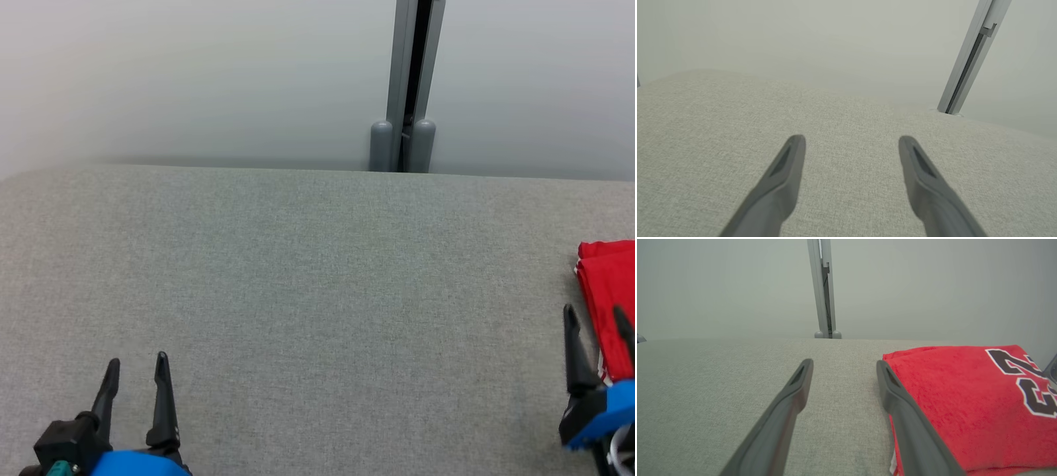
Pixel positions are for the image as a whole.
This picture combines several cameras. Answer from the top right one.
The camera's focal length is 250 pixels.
The real-world distance between the surface at [1004, 104] and the surface at [1049, 162] is approximately 44 cm.
The real-world distance between the surface at [918, 126] and the surface at [683, 22] is approximately 74 cm.
The real-world distance between the surface at [940, 220] and the surface at [647, 143] is approximately 30 cm.
Checking the surface at [1049, 162] against the surface at [683, 22], the one with less depth is the surface at [1049, 162].
Looking at the surface at [940, 220] and the surface at [647, 143], the one further back is the surface at [647, 143].
The surface at [918, 126] sits 37 cm from the camera.
From the viewpoint of this photo, the surface at [1004, 104] is 72 cm away.
In this image, the depth of the surface at [1055, 165] is roughly 32 cm.
